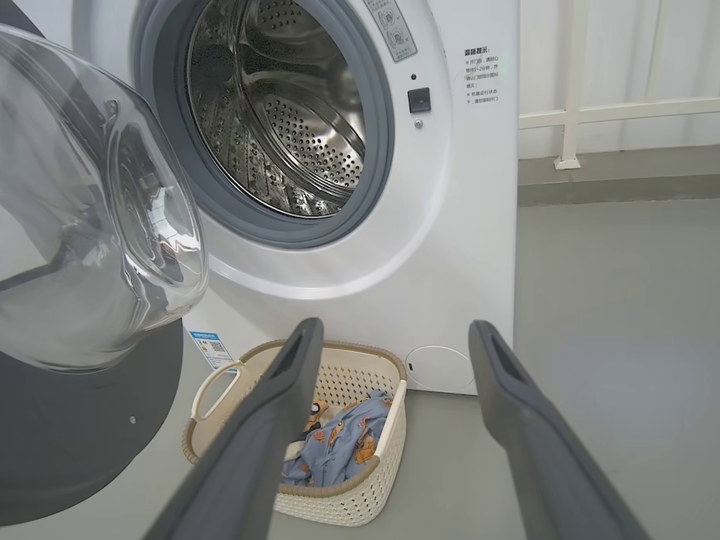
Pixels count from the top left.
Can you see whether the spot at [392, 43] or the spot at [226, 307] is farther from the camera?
The spot at [226, 307].
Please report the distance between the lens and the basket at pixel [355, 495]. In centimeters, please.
Approximately 39.0 cm.
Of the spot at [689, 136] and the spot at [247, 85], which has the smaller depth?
The spot at [247, 85].
